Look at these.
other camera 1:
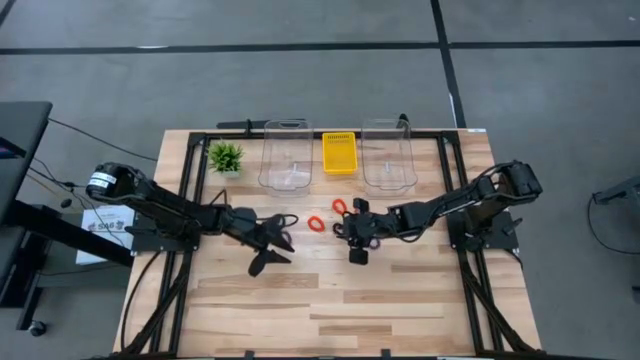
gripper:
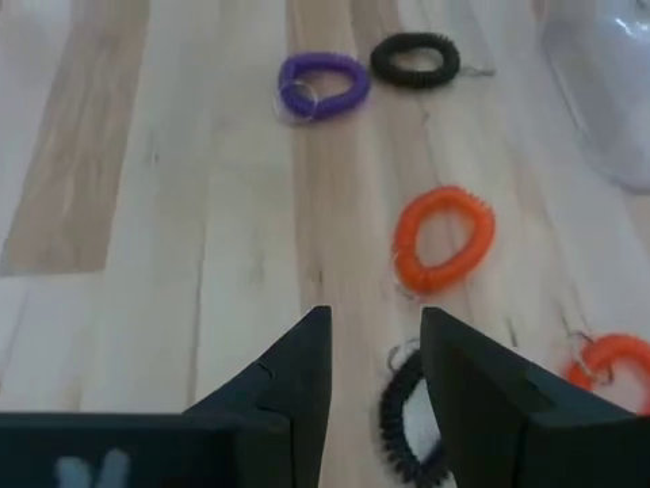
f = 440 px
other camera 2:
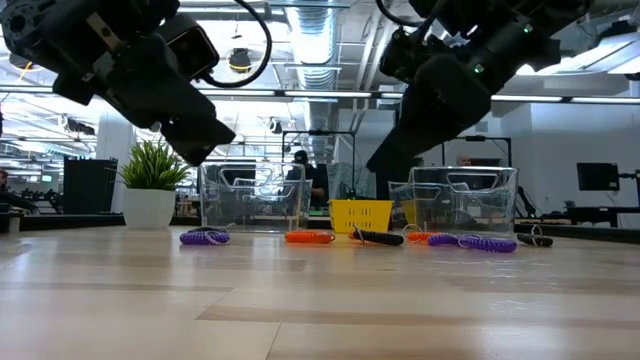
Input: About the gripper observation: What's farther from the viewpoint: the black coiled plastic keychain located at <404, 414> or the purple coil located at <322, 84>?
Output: That's the purple coil.
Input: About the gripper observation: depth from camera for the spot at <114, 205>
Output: 213 mm.
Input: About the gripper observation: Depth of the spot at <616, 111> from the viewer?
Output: Looks like 262 mm.
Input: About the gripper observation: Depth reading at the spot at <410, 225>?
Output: 210 mm from the camera.
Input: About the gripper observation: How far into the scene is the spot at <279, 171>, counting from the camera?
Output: Somewhere near 228 mm.
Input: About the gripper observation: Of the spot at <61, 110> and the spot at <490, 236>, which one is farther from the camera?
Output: It would be the spot at <61, 110>.
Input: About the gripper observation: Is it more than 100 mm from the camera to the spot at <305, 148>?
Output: Yes.
